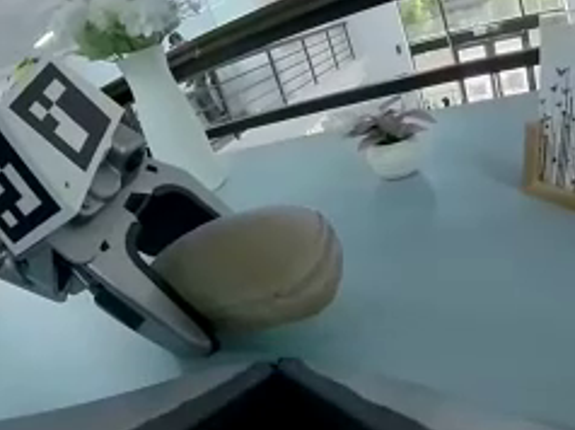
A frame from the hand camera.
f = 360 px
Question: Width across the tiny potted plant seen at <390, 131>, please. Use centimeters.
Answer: 7.5 centimeters

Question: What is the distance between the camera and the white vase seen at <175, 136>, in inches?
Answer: 20.7 inches

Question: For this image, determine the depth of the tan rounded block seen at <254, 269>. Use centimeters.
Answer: 18.8 centimeters

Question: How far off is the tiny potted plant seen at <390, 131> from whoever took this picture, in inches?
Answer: 14.0 inches

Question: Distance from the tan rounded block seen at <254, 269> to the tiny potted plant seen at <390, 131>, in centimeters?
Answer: 22.8 centimeters

